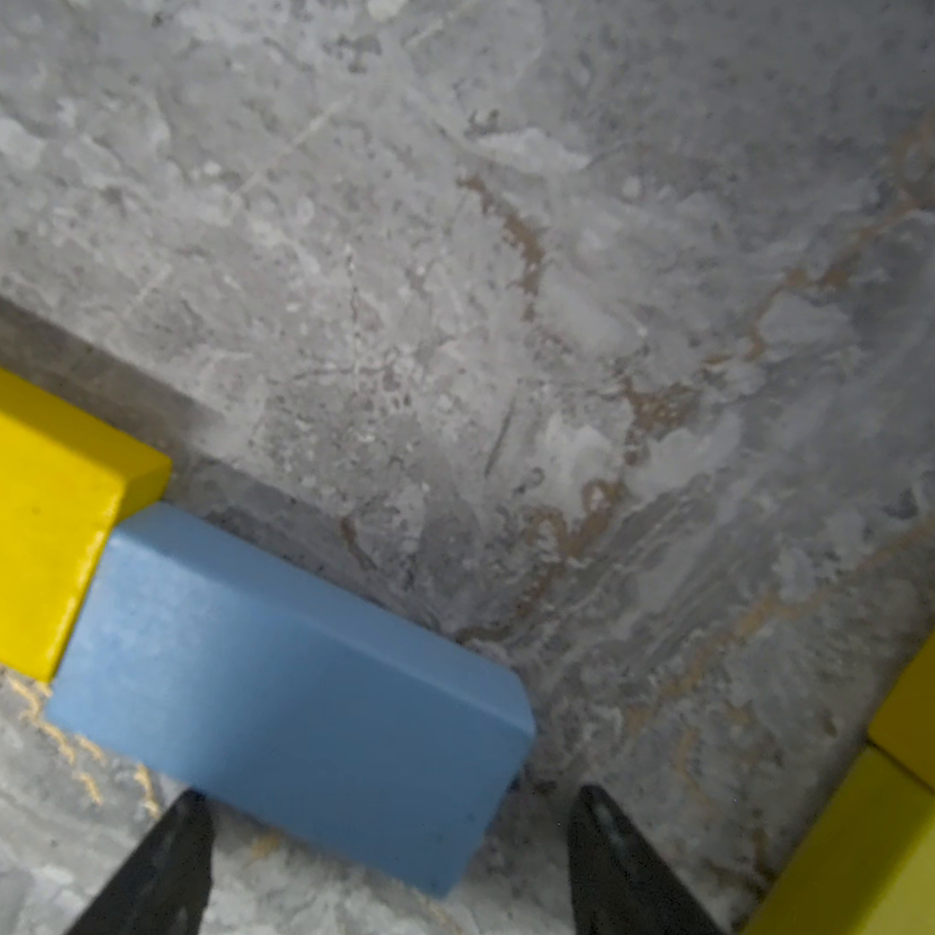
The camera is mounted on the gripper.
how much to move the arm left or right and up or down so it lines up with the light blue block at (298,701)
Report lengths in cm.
1.3 centimetres to the left; 2.8 centimetres up.

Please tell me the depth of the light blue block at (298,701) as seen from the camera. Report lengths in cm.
7.9 centimetres.

